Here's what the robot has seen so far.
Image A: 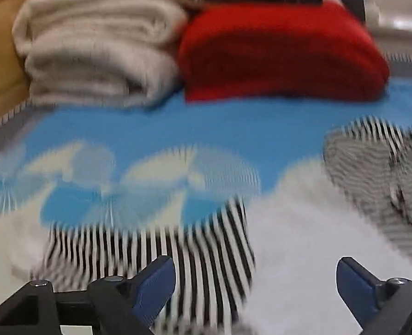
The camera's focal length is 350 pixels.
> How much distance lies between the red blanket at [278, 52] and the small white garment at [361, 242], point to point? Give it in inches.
22.0 inches.
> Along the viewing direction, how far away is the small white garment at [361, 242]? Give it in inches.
18.2 inches.
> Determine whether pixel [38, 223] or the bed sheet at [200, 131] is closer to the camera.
Pixel [38, 223].
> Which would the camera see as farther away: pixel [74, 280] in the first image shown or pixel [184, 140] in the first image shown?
Pixel [184, 140] in the first image shown.
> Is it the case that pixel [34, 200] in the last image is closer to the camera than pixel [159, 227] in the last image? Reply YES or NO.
NO.
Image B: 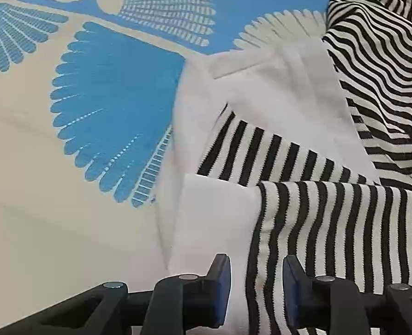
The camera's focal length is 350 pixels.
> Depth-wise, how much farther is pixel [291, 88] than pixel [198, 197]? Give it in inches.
2.6 inches.
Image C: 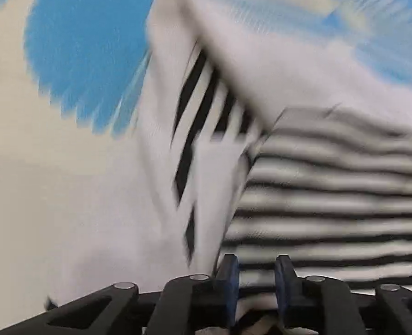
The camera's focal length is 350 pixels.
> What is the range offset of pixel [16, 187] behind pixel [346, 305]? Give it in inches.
4.5 inches.
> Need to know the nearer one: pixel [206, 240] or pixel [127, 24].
Pixel [206, 240].
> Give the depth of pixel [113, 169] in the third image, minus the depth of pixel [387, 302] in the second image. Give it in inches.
5.0 inches.
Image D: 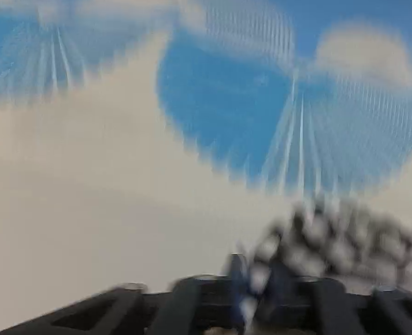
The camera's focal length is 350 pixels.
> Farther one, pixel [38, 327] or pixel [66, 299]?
Pixel [66, 299].
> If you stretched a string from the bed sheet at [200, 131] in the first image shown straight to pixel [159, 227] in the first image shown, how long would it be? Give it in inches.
12.7 inches.
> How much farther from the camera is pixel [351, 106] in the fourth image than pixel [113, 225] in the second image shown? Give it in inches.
1.9 inches.
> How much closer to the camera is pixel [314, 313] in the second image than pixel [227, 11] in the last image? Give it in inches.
10.3 inches.
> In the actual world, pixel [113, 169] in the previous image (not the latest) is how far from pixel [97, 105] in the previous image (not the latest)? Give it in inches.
1.9 inches.
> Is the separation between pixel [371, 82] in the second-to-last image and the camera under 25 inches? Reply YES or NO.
YES.
